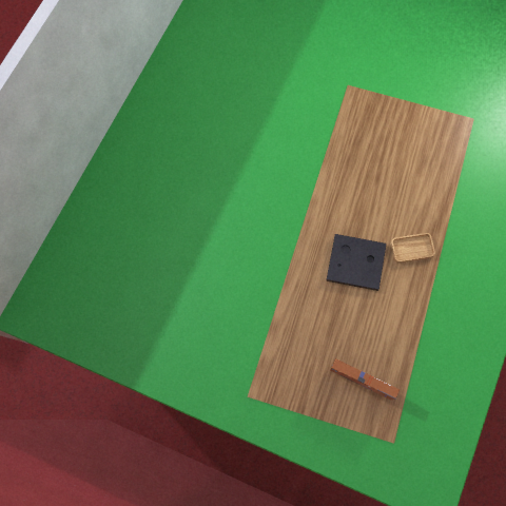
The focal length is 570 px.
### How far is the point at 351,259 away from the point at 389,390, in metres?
0.23

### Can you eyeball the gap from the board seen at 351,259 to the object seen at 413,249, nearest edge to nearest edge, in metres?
0.01

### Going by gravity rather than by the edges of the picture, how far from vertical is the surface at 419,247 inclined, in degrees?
90

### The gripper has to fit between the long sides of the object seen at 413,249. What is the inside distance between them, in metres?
0.04

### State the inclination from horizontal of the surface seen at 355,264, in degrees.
0

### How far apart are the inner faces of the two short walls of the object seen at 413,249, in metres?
0.07

